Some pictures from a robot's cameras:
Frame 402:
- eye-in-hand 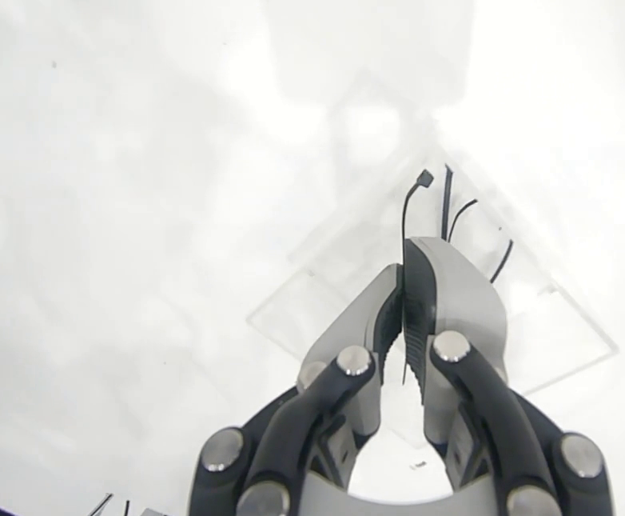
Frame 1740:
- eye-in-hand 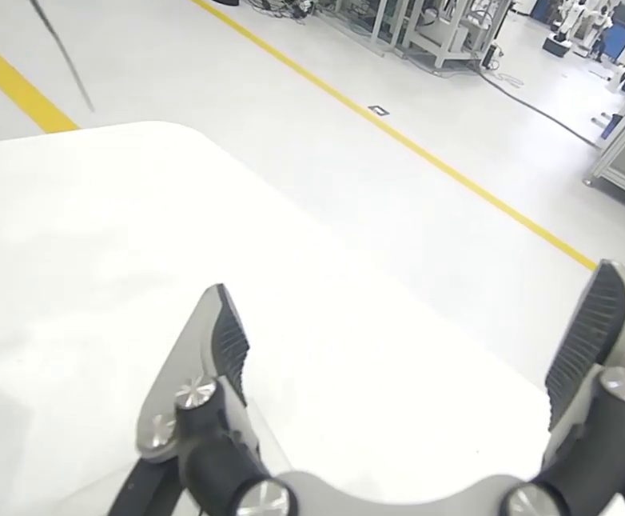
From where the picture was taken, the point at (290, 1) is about 135.3 in away.
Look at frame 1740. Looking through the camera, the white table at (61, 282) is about 12.7 in away.
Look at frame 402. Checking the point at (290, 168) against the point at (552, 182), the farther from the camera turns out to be the point at (290, 168).
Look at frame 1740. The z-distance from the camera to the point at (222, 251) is 14.7 in.
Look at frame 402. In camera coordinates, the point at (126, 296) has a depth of 8.5 in.
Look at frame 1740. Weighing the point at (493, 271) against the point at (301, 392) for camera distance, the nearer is the point at (301, 392).
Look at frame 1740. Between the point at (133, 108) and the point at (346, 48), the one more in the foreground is the point at (133, 108).
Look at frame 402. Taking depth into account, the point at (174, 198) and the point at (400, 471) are 8.3 in apart.
